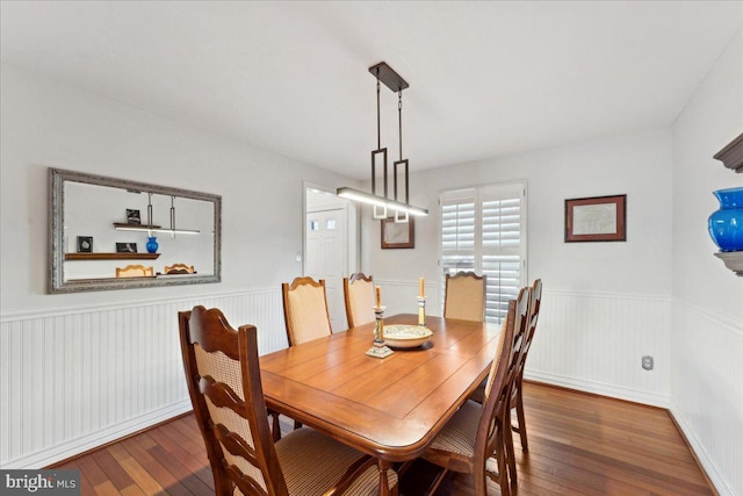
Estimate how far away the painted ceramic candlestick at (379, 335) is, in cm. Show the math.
Endpoints: (384, 306), (376, 358)
True size ≈ 29.5 cm
Apparent size = sqrt((384 - 376)^2 + (358 - 306)^2) = 53 px
Focal length ≈ 330 px
Distance from the camera = focal length * true size / apparent size = 330 * 29.5 / 53 = 183.7 cm
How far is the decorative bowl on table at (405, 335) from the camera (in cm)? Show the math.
Endpoints: (383, 334), (432, 334)
True size ≈ 29.1 cm
Apparent size = 432 - 383 = 49 px
Distance from the camera = focal length * true size / apparent size = 330 * 29.1 / 49 = 196.0 cm
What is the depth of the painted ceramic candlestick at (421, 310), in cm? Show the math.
Endpoints: (421, 294), (422, 326)
True size ≈ 23.0 cm
Apparent size = sqrt((422 - 421)^2 + (326 - 294)^2) = 32 px
Distance from the camera = focal length * true size / apparent size = 330 * 23.0 / 32 = 237.2 cm
